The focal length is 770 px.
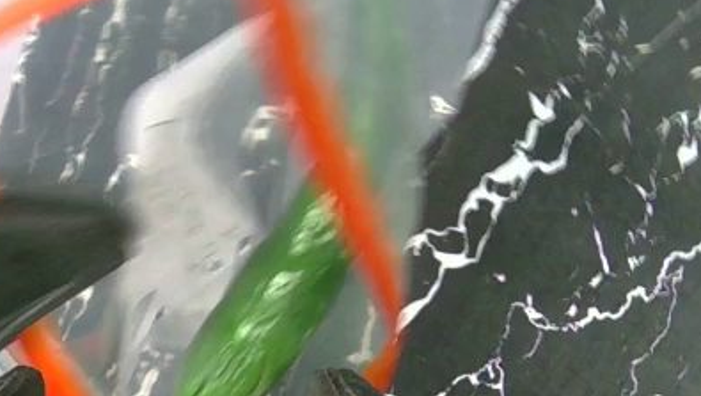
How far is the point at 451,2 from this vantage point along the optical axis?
0.358m

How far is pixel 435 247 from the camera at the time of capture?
0.352 meters

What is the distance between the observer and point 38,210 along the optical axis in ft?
0.480

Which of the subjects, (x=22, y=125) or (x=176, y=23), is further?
(x=22, y=125)

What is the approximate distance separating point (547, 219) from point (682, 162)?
51 mm

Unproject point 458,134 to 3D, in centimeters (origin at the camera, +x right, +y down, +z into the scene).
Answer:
(4.5, -2.6, 35.1)

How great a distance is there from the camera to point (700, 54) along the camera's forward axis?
0.301 metres

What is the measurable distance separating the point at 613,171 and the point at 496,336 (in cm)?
7.9

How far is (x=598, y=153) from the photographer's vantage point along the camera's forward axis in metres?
0.317

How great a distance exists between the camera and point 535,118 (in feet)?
1.090

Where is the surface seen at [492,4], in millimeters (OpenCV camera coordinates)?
(57, -79, 347)

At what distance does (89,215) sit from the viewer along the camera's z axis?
0.494 ft

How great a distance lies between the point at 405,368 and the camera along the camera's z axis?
355 mm

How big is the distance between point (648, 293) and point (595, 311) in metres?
0.020

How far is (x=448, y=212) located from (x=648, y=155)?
0.269 ft

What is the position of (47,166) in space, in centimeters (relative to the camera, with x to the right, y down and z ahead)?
(-21.8, -2.4, 53.3)

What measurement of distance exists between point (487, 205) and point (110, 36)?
28.5 cm

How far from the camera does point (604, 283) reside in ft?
1.019

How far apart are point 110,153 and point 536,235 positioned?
28.5 centimetres
